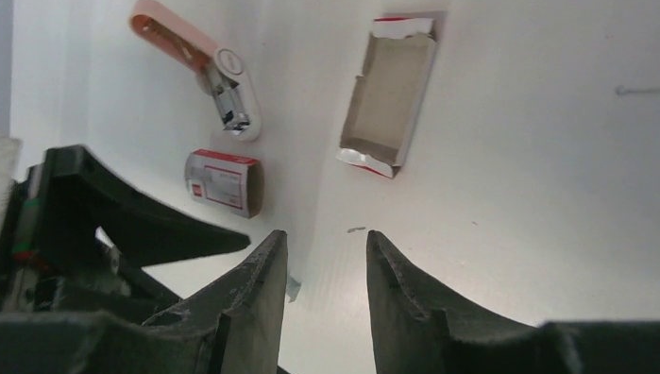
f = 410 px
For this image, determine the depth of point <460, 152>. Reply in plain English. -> I'd estimate 201mm.
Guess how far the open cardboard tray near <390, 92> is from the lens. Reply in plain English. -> Roughly 222mm.
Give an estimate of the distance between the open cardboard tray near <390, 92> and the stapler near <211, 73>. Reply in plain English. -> Roughly 134mm in a straight line.
